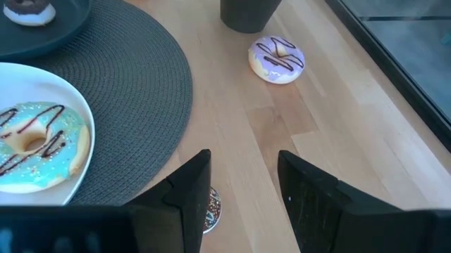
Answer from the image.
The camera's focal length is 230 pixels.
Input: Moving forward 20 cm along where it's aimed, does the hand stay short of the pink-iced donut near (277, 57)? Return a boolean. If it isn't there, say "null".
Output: true
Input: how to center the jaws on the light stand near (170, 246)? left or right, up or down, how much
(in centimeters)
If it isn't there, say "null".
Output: null
